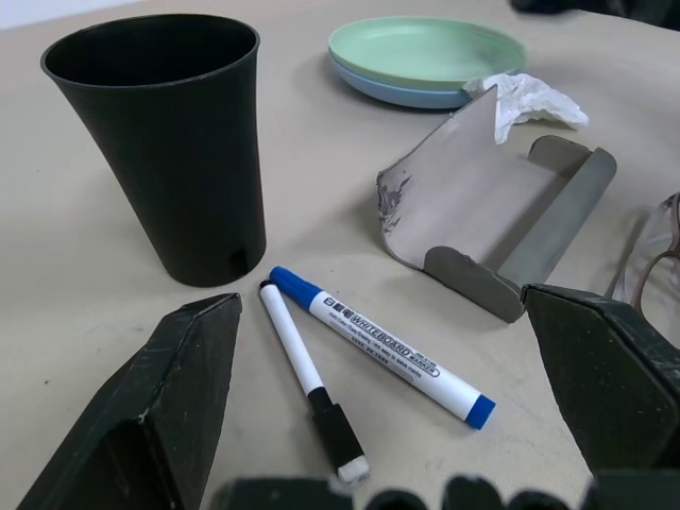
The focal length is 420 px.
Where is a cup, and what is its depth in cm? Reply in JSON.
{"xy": [164, 137], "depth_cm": 14.5}
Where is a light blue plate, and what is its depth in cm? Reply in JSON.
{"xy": [394, 95], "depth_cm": 33.1}
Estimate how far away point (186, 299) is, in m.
0.204
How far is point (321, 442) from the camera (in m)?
0.159
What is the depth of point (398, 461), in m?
0.154
